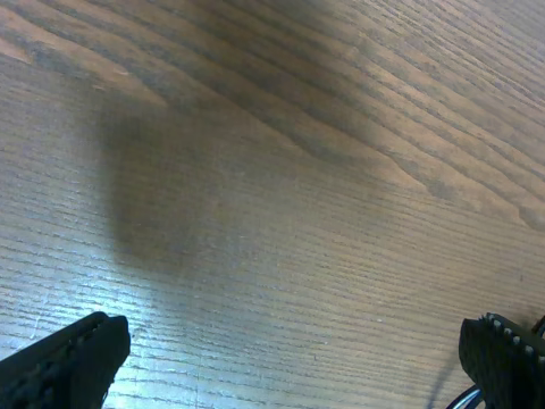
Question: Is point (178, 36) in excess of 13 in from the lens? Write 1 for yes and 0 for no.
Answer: 0

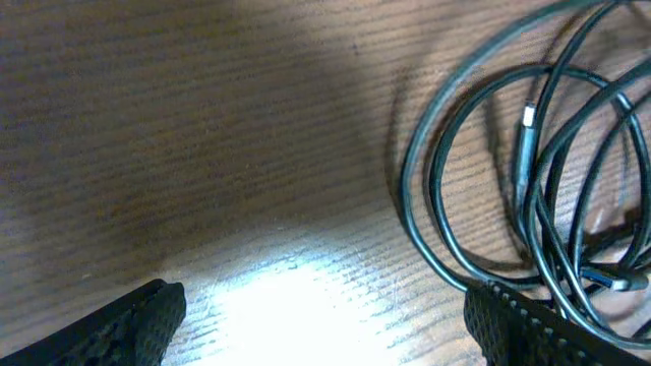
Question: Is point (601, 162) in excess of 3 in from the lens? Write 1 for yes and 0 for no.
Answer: 1

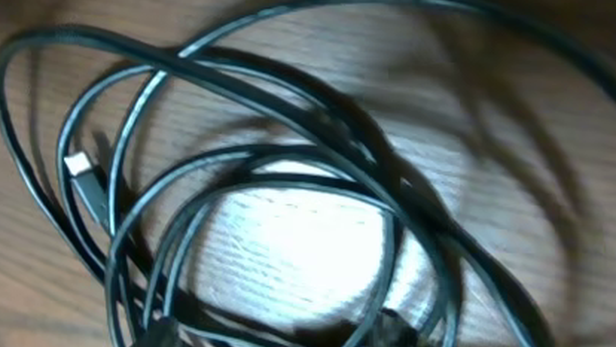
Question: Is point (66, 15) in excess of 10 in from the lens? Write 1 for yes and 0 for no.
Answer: 0

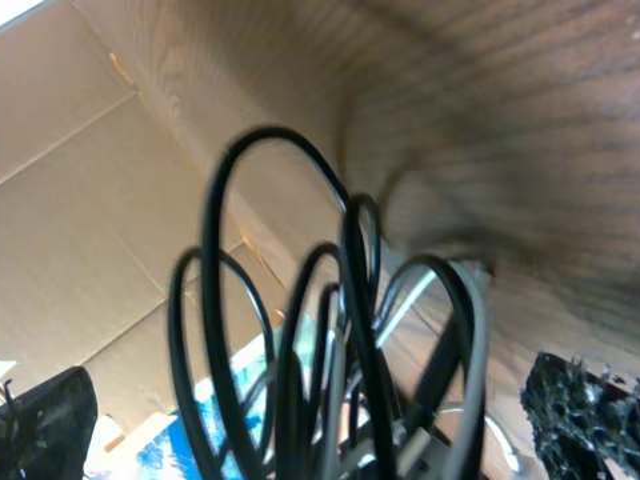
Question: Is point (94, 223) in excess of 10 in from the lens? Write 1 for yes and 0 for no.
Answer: 1

